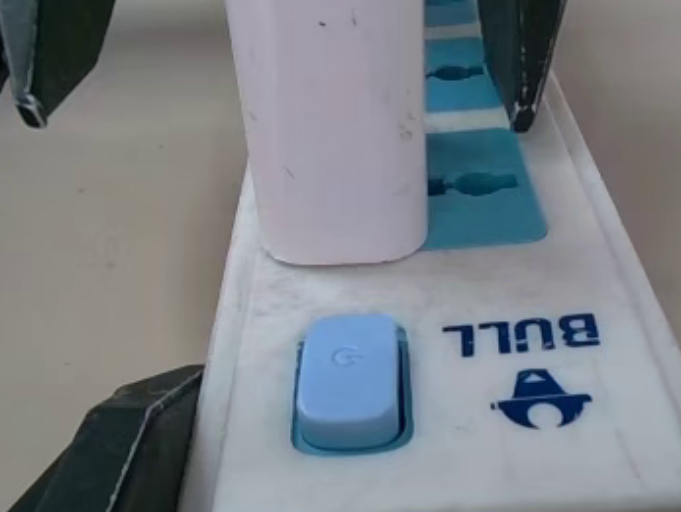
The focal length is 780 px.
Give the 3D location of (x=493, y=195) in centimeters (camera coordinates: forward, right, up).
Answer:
(11.0, 2.2, 0.9)

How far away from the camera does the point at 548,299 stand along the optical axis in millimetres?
92

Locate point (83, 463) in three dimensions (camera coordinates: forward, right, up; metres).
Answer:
(0.069, -0.023, -0.019)

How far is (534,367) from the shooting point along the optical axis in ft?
0.272

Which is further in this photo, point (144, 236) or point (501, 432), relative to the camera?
point (144, 236)

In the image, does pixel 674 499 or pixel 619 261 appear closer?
pixel 674 499

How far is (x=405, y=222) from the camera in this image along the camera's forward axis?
0.099 metres

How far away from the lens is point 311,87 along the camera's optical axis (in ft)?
0.291

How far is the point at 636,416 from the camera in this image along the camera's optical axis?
0.248 ft

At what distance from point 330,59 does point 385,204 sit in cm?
1.9

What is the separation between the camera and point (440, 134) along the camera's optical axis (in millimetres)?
124

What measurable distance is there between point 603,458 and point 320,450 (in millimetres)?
28

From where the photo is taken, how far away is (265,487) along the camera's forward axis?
7.4 cm

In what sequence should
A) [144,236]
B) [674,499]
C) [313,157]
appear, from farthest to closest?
[144,236]
[313,157]
[674,499]

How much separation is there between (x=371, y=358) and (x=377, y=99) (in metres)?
0.030

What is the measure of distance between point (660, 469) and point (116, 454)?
2.00 inches

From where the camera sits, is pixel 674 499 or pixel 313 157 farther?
pixel 313 157

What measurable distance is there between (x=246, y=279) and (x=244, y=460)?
0.030m

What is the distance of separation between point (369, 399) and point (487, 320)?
0.79 inches

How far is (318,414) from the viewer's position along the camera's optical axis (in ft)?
0.253

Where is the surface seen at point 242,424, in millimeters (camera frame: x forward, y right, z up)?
(81, -10, -18)

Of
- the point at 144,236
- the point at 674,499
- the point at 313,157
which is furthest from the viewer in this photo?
the point at 144,236

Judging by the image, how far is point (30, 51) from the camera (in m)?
0.117
